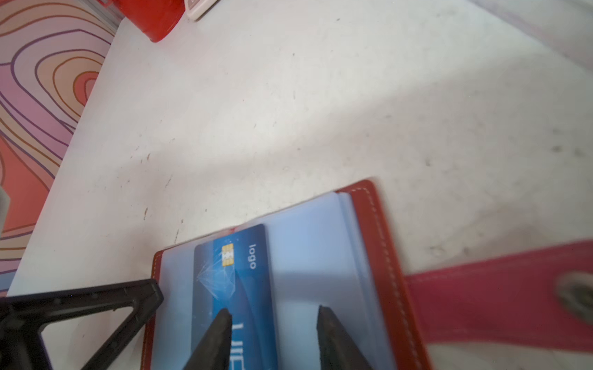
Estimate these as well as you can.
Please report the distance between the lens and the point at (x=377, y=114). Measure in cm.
Close to 12.8 cm.
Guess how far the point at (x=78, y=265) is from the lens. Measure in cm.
22.4 cm, roughly.
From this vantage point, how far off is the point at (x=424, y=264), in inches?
Approximately 3.8 in.
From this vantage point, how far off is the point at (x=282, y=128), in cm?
That's 15.5 cm.
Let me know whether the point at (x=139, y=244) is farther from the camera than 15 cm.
Yes
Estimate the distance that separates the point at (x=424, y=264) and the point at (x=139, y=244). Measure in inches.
Just about 8.1 in.
